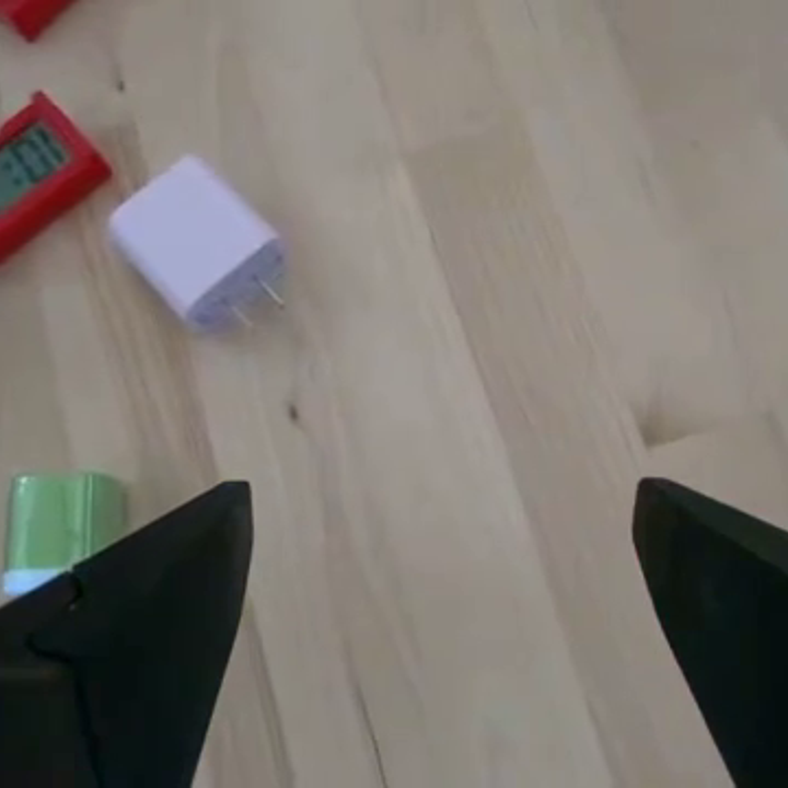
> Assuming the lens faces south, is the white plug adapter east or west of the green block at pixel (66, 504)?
west
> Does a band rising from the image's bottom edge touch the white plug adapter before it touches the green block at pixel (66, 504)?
no
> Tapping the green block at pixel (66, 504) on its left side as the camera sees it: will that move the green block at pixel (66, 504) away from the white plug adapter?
no
